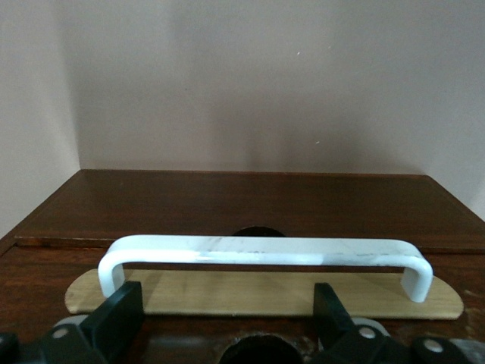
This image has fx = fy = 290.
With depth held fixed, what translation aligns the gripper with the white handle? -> Left by 1.6 inches and up by 1.4 inches
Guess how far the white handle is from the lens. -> Roughly 5.5 inches
